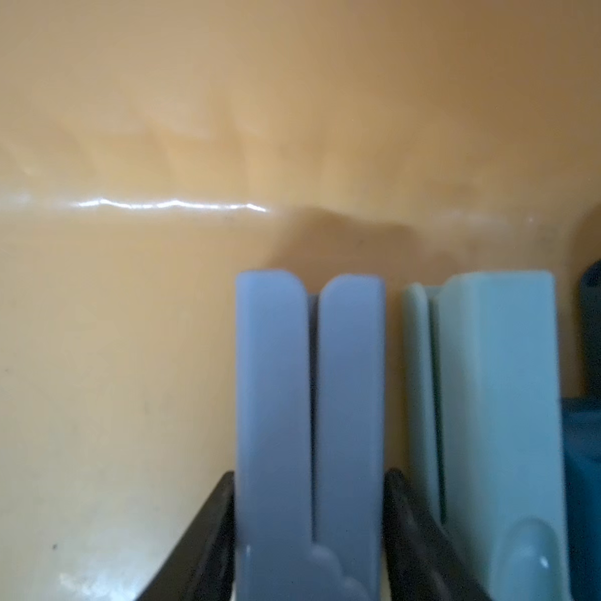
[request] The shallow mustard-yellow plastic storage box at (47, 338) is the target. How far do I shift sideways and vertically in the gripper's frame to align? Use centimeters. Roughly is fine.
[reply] left by 8 centimeters, then up by 4 centimeters
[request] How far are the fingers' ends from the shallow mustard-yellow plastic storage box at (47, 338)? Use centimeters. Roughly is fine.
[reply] 9 centimeters
